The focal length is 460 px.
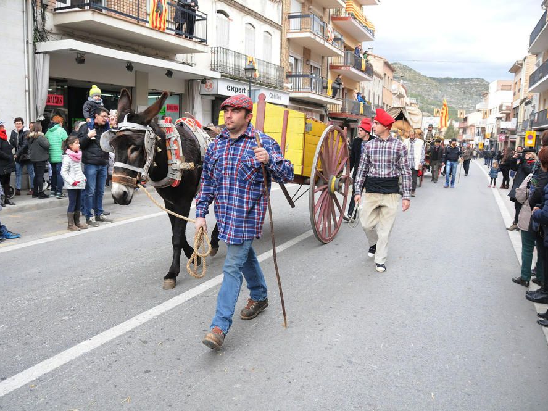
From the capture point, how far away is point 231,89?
1901 cm

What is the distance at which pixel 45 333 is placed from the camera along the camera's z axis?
3.55 m

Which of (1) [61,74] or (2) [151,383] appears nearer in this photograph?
(2) [151,383]

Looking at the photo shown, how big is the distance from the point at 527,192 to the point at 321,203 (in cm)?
254

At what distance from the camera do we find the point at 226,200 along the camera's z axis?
3459mm

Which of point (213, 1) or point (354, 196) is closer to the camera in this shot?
point (354, 196)

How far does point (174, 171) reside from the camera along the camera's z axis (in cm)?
448

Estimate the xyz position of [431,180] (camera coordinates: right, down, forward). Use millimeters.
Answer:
(6805, -1078, 19770)

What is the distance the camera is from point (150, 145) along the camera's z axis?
13.5 feet

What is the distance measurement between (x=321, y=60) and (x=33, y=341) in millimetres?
29228

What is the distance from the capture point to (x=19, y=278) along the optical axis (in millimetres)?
4882

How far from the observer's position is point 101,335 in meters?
3.53

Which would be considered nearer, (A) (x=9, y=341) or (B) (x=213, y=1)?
(A) (x=9, y=341)

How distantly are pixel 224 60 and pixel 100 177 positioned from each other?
12.7 metres

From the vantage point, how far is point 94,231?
7146mm

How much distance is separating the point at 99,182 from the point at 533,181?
6394 mm

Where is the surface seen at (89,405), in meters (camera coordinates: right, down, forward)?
(-1.08, 1.17, 2.65)

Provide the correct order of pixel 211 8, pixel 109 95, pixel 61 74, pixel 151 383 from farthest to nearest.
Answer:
1. pixel 211 8
2. pixel 109 95
3. pixel 61 74
4. pixel 151 383

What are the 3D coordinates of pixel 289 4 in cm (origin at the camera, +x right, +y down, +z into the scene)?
(82, -1091, 2475)

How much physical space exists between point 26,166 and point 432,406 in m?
10.8

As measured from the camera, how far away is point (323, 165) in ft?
21.3

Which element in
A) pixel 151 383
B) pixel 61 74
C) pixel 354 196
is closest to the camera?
pixel 151 383

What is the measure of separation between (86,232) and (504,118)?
251 feet
